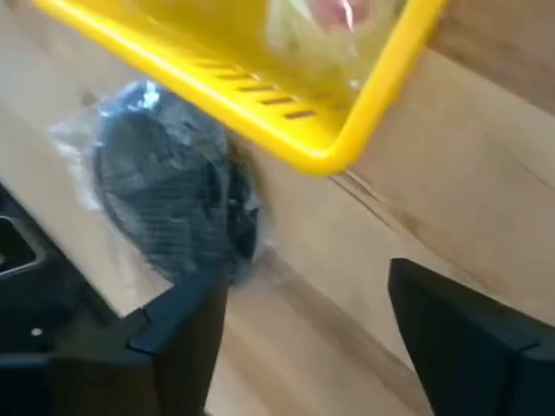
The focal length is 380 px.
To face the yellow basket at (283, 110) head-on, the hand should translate one centimetre to the left and five centimetres up.
